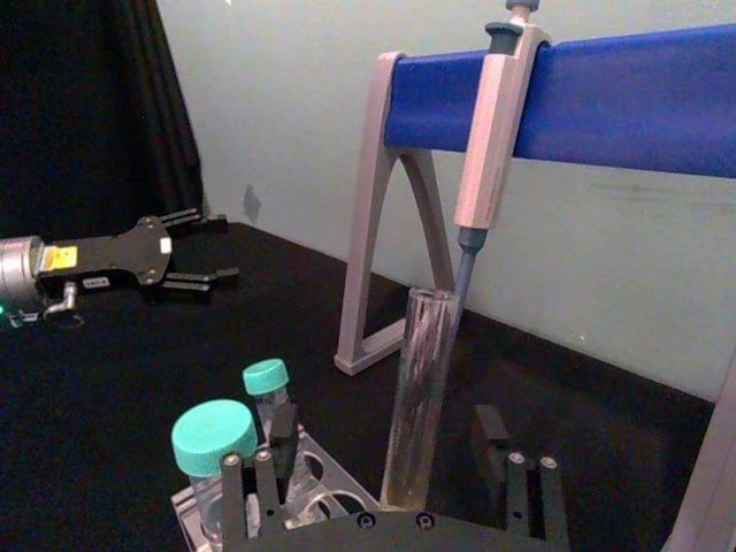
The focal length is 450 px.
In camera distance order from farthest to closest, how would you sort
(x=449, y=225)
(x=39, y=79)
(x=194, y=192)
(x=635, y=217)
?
(x=194, y=192) → (x=39, y=79) → (x=449, y=225) → (x=635, y=217)

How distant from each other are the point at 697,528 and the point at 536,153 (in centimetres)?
21.6

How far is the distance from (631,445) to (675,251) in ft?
0.496

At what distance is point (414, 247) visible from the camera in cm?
56.4

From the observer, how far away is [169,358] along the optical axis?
46.4 cm

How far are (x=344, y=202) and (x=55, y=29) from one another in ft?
2.085

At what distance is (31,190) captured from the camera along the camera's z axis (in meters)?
0.823

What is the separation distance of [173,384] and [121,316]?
18.7 cm

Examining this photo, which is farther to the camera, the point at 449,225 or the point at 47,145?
the point at 47,145

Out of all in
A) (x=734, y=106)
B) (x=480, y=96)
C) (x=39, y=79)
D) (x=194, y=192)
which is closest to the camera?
(x=734, y=106)

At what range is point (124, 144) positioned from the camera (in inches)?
36.03

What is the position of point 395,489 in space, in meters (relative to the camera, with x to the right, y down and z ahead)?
(0.012, 0.085, 0.180)

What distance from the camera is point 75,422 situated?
1.246ft

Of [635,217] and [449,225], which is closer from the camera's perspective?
[635,217]

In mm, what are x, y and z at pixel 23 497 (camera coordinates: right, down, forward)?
(-236, 153, 310)

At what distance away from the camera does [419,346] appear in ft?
0.538

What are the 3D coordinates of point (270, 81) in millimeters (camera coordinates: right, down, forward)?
(-142, -294, 678)

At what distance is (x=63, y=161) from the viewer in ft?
2.779

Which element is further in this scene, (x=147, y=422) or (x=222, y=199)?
(x=222, y=199)

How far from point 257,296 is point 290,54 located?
0.336 meters

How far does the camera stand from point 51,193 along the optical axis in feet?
2.776

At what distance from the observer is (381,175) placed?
0.378 meters

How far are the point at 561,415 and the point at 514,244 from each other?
172 mm
